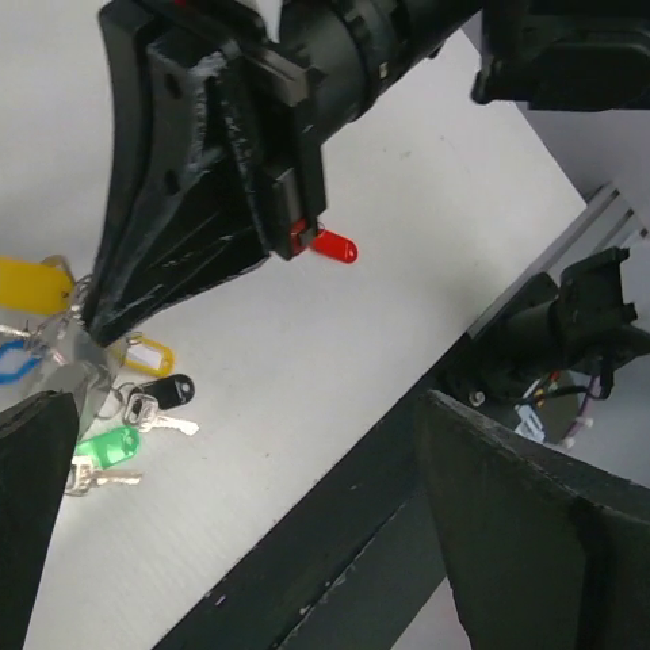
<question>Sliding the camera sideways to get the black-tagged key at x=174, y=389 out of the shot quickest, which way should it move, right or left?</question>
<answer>Right</answer>
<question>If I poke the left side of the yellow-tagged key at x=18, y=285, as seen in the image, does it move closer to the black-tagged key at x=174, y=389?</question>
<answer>Yes</answer>
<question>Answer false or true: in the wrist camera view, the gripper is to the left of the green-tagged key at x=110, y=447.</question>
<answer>False</answer>
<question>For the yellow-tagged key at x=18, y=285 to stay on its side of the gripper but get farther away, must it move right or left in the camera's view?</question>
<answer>Left</answer>
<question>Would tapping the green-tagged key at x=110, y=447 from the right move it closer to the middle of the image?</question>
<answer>No</answer>
